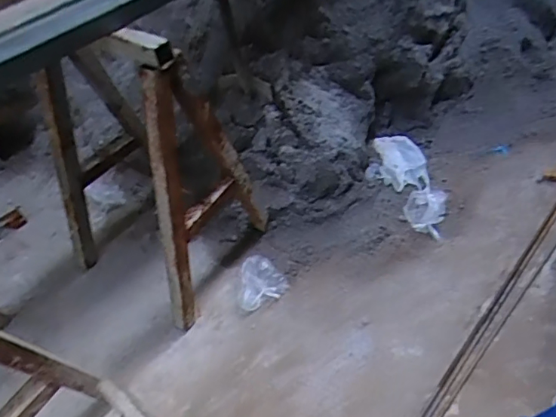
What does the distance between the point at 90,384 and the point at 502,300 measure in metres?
1.199

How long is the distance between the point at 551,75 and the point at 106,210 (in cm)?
195.8

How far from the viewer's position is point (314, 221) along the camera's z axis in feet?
5.859

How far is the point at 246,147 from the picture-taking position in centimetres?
179.6

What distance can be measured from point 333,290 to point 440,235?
16.78 inches

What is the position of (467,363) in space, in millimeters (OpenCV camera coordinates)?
(540, 443, 1412)

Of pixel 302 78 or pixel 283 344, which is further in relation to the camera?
pixel 302 78

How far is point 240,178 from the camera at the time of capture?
5.124 ft

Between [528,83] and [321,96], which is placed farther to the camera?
[528,83]

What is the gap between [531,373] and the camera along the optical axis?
138.6cm

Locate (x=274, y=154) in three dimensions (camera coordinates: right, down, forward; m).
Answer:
(-0.012, -0.189, 1.770)

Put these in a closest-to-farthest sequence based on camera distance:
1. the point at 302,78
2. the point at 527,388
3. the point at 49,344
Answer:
the point at 527,388 < the point at 49,344 < the point at 302,78

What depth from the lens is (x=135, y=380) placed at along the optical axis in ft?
4.873

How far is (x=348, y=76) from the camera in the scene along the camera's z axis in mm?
1892

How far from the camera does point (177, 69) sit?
1204 mm

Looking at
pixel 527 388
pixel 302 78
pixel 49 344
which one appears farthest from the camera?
pixel 302 78

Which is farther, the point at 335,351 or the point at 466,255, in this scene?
the point at 466,255

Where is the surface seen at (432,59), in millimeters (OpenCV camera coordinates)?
(607, -583, 1931)

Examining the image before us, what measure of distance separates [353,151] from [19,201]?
136.9cm

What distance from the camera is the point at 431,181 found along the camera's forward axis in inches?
74.51

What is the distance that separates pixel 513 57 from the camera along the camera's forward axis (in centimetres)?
203.4

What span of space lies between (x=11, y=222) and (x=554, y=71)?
230.5 centimetres

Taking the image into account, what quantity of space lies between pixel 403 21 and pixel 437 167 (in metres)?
0.564
